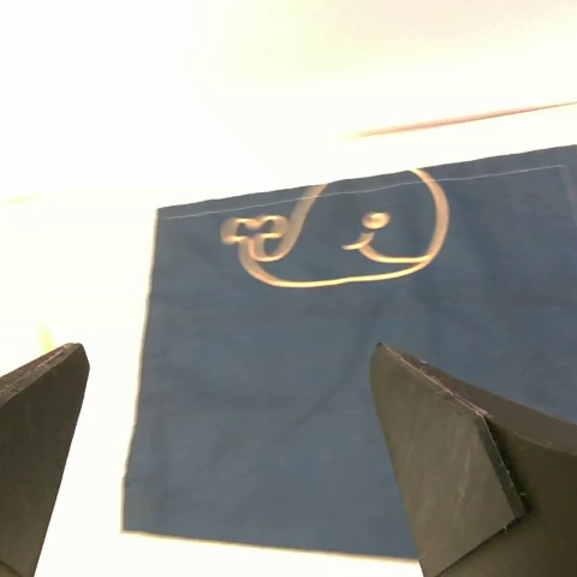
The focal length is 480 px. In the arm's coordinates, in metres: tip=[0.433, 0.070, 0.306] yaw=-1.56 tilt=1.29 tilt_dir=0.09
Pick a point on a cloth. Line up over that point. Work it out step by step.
Cloth: at (474, 265)
Where the gripper would land: (334, 446)
Offset right in the image ≈ 0.146 m
Offset up in the image ≈ 0.157 m
Image right, in the arm's axes = (cos(yaw), sin(yaw)) = (cos(-1.56), sin(-1.56)) = (0.011, -1.000)
Image up, in the arm's axes = (-sin(yaw), cos(yaw)) = (1.000, 0.011)
Move = offset right · image right + offset up · image up = 0.146 · (0.011, -1.000) + 0.157 · (1.000, 0.011) = (0.159, -0.144) m
Goal = tip + move = (0.433, 0.070) + (0.159, -0.144) = (0.592, -0.074) m
Length of the move = √(0.159² + (-0.144)²) = 0.215 m
Lined up before moving (within 0.02 m)? 0.215 ≥ 0.02, so no
